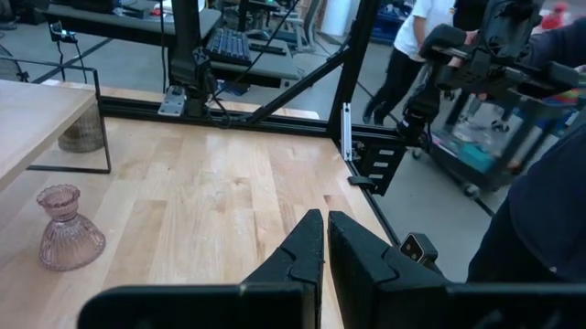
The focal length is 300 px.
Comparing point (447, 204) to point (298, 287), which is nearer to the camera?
point (298, 287)

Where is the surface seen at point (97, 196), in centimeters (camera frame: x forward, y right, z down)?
(46.2, -31.1, 4.5)

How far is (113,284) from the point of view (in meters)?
0.348

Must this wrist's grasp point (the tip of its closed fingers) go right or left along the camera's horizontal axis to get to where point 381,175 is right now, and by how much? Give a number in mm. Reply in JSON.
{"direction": "right", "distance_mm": 254}

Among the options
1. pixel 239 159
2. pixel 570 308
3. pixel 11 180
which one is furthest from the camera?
pixel 239 159

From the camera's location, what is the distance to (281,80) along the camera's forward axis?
1.062 meters

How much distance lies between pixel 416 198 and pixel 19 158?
2397 mm

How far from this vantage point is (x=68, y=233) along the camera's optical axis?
0.348 meters

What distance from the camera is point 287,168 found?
64.2 centimetres

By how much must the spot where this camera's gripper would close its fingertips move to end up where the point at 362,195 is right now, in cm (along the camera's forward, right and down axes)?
(50.7, 12.9, 3.8)

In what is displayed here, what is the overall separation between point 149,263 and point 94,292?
64mm

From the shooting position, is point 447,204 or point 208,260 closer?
point 208,260

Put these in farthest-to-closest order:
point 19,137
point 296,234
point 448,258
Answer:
point 448,258, point 19,137, point 296,234

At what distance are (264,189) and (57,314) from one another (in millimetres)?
338

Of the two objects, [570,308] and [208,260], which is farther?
[208,260]

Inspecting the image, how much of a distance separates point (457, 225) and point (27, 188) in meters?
2.357

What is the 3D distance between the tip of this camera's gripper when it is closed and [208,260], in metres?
0.340

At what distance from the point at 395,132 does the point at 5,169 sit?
2.808 ft

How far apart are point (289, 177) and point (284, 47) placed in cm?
92.5

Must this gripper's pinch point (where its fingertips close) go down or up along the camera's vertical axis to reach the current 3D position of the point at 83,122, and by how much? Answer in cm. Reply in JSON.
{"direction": "up", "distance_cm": 9.8}

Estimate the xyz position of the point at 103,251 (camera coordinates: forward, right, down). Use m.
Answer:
(0.382, -0.249, 0.110)

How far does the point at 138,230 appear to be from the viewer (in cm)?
42.3

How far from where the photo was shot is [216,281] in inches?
14.98

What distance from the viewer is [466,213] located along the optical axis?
2.298 meters

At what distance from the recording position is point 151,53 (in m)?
3.615

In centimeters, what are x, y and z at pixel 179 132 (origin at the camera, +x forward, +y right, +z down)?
(67.2, -26.4, -7.9)

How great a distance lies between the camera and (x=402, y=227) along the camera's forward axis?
2.003 meters
